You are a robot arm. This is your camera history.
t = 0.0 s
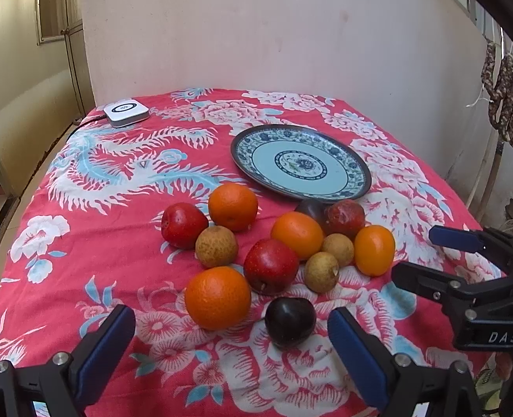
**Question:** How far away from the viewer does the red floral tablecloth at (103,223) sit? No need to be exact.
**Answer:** approx. 164 mm

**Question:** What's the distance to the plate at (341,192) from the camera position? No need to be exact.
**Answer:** approx. 220 mm

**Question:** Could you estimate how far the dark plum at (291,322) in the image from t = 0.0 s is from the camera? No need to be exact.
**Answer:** approx. 105 mm

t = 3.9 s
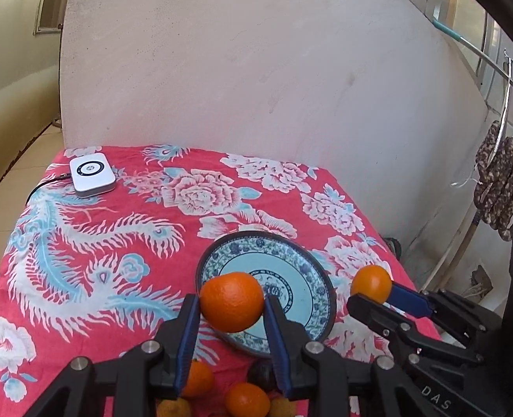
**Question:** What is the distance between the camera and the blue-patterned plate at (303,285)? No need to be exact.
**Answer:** approx. 251 mm

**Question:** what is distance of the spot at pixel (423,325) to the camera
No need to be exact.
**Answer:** approx. 267 mm

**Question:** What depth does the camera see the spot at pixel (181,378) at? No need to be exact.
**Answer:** approx. 62 mm

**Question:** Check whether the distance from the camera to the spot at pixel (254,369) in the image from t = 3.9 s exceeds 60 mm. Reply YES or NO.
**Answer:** YES

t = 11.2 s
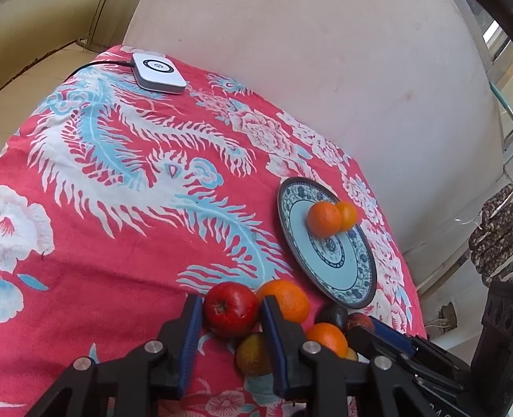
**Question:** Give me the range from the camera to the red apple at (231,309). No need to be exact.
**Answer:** approx. 106 mm

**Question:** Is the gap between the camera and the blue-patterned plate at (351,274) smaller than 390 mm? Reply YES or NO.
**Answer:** YES

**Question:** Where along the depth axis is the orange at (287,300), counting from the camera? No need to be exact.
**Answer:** approx. 125 mm

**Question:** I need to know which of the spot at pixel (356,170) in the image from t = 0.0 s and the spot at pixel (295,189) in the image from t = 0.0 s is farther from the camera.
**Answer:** the spot at pixel (356,170) in the image from t = 0.0 s

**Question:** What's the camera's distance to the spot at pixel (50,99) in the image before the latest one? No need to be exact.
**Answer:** approx. 1288 mm

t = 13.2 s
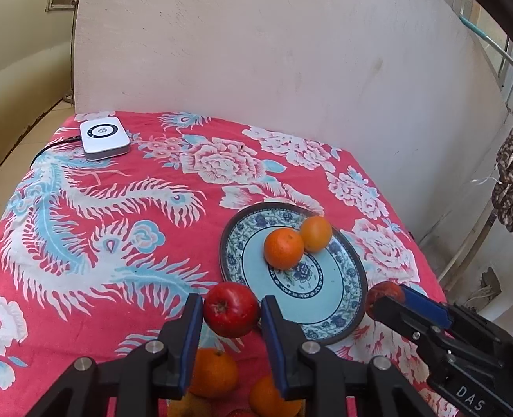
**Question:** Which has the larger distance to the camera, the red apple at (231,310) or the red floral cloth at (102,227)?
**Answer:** the red floral cloth

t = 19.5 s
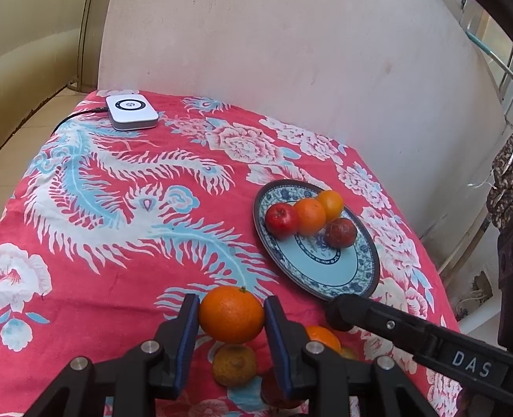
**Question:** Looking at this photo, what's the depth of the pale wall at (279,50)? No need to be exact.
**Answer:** approx. 350 mm

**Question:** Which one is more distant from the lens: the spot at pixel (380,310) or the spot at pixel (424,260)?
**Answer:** the spot at pixel (424,260)

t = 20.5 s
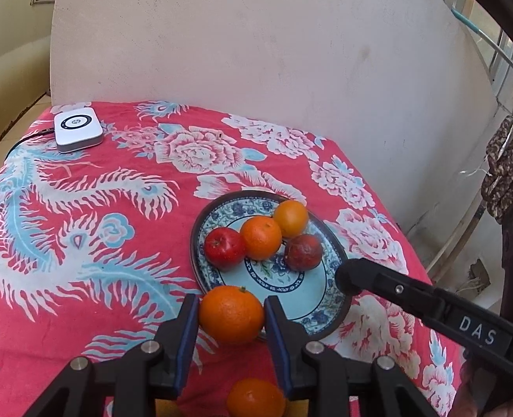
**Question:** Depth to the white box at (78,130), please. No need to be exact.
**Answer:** approx. 215 mm

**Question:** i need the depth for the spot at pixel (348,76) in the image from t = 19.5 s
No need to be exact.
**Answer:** approx. 404 mm

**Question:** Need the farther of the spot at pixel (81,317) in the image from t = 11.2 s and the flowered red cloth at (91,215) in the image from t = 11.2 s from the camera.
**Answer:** the flowered red cloth at (91,215) in the image from t = 11.2 s

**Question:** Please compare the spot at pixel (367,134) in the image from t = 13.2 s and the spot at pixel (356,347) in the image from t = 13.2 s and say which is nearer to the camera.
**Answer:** the spot at pixel (356,347) in the image from t = 13.2 s

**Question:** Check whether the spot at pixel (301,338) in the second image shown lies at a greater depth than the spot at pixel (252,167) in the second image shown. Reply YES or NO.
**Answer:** NO

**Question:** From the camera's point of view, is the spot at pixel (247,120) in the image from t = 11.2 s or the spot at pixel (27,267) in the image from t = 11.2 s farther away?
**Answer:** the spot at pixel (247,120) in the image from t = 11.2 s

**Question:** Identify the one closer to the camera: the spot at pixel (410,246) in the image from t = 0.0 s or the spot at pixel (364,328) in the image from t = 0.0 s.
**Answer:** the spot at pixel (364,328) in the image from t = 0.0 s

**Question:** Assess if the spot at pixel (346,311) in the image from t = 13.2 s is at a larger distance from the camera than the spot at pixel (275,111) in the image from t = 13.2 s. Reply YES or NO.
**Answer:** NO

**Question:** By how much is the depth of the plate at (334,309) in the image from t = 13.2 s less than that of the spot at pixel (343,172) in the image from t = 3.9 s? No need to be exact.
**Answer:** 388 mm

